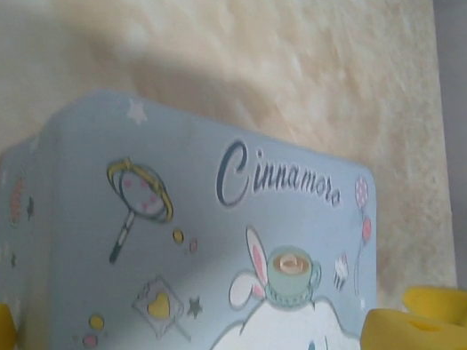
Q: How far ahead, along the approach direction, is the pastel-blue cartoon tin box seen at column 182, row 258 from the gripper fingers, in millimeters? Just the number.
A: 13
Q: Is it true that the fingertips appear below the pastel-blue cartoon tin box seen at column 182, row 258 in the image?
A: yes
